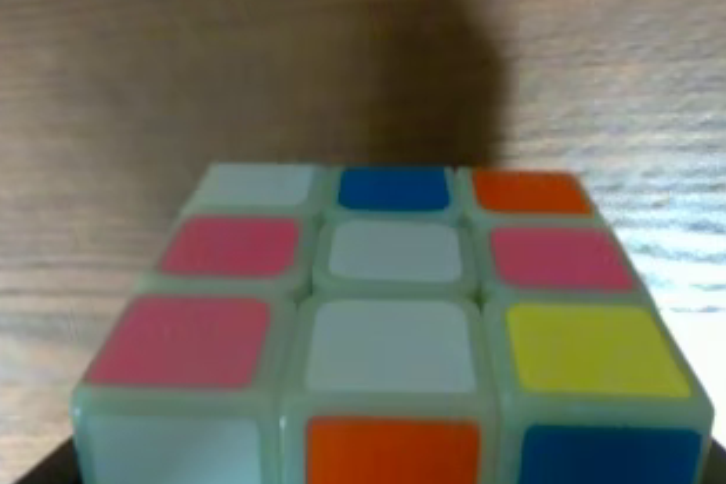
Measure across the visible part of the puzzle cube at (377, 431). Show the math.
True span ≈ 1.8 cm
Endpoints: (285, 431), (494, 431)
Span in pixels = 494 − 285 = 209 px
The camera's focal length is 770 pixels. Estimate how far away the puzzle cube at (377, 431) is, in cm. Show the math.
Distance = focal length × true span ÷ span in pixels = 770 × 1.8 ÷ 209 = 6.6 cm
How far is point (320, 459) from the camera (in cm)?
6.9
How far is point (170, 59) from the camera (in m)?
0.136
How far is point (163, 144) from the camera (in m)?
0.142
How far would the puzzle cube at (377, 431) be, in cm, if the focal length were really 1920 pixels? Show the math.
Distance = focal length × true span ÷ span in pixels = 1920 × 1.8 ÷ 209 = 16.5 cm
